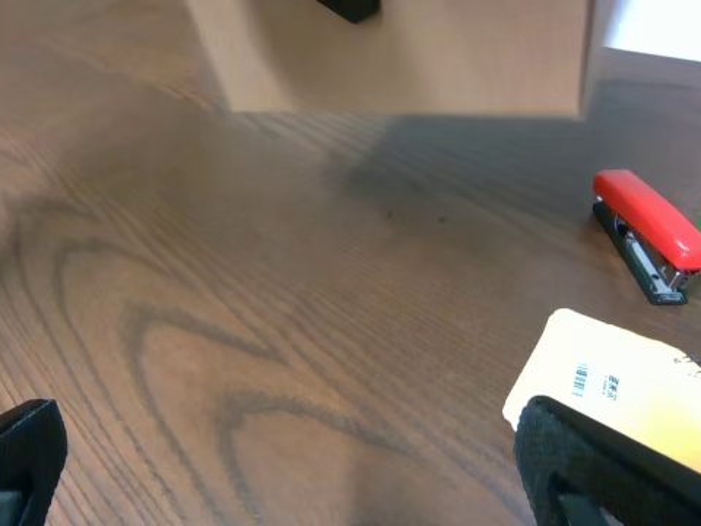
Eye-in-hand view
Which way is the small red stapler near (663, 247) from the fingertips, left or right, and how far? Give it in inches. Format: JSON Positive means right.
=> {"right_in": 8.2}
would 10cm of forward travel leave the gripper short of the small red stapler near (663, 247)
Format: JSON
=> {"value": true}
